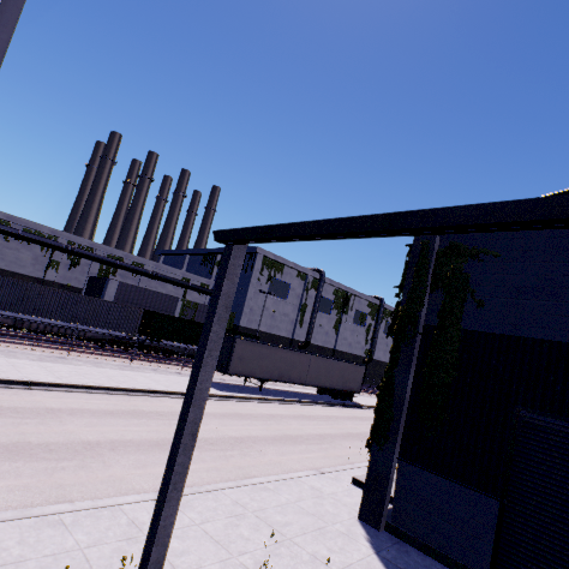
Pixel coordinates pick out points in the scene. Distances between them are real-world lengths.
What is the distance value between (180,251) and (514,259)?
2530 inches

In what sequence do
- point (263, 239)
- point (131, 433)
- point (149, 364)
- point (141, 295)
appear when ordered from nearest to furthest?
point (263, 239) < point (131, 433) < point (149, 364) < point (141, 295)

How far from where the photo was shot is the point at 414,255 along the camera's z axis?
10.4 metres

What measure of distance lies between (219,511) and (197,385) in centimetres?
433

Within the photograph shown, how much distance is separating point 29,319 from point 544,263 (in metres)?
33.0

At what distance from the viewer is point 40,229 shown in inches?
1783

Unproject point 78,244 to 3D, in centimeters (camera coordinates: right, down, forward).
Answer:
(-2412, -463, 4831)

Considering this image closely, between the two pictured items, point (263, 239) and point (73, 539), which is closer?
point (263, 239)

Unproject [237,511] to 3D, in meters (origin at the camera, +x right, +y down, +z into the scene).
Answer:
(-1.05, 5.15, 8.62)

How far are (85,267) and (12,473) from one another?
43991mm

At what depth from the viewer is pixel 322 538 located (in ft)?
26.6

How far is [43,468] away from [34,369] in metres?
12.0

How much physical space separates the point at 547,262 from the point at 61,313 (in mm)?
33058

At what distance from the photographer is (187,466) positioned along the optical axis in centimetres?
585

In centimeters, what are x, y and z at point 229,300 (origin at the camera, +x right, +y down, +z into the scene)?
(-84, 27, 622)

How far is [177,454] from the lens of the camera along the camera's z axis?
5.76 metres

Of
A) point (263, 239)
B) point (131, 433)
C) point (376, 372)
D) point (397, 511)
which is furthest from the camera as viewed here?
point (376, 372)

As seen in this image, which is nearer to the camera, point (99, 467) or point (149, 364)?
point (99, 467)

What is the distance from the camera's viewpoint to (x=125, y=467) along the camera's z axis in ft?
34.8

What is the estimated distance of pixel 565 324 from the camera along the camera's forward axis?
7456mm

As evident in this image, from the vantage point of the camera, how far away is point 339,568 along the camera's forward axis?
7.05 m

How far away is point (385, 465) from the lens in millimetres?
9303

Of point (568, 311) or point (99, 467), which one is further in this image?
point (99, 467)
